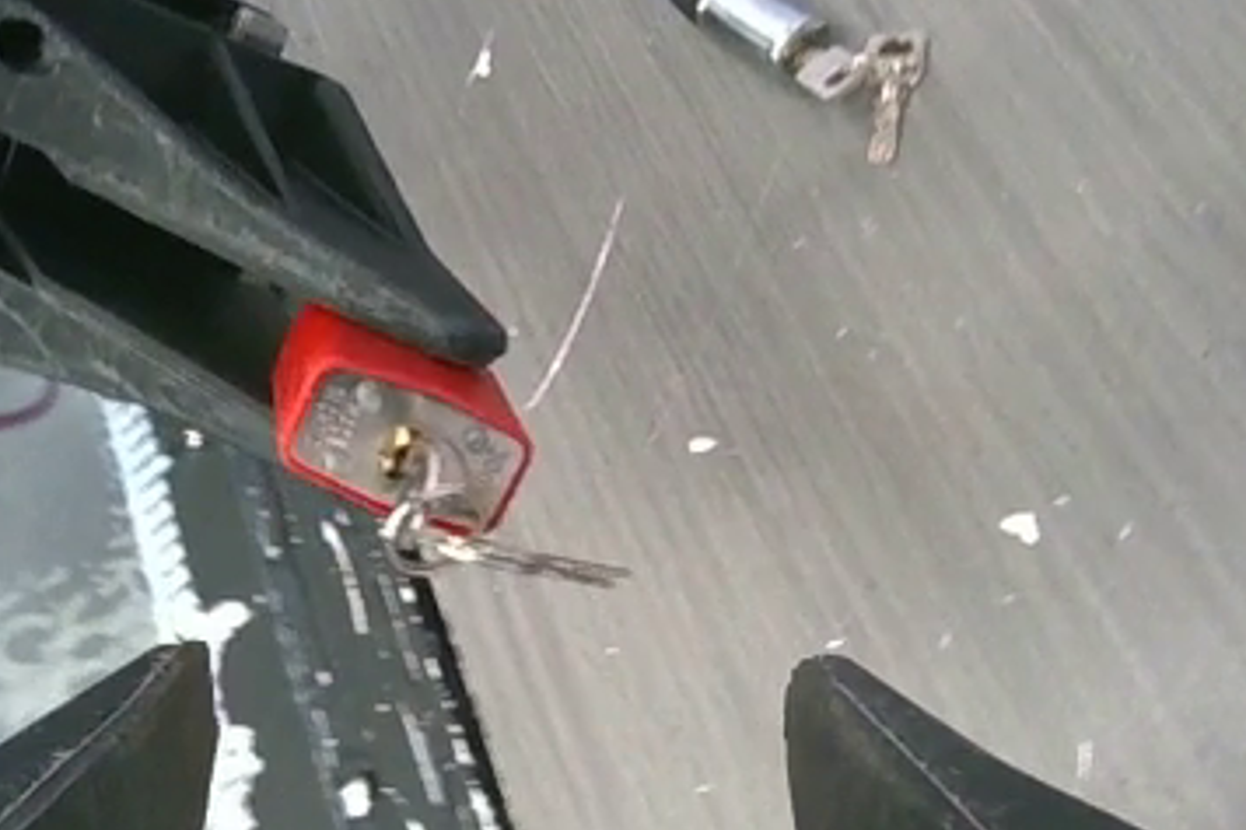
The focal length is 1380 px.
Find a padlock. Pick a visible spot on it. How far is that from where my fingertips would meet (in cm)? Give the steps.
Where the fingertips would meet: pixel (496, 681), depth: about 14.9 cm
Padlock: pixel (383, 422), depth: about 18.4 cm
Ahead = object depth - fingertip depth = 18.4 - 14.9 = 3.5 cm
Right of the fingertips: about -1.6 cm
Down from the fingertips: about -3.0 cm
Straight-line distance = sqrt(ahead^2 + right^2 + down^2) = sqrt(3.5^2 + (-1.6)^2 + (-3.0)^2) = 4.9 cm
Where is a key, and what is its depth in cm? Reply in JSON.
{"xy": [897, 54], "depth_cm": 42.3}
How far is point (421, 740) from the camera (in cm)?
49.4
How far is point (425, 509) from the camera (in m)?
0.184
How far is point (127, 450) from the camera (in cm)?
61.9
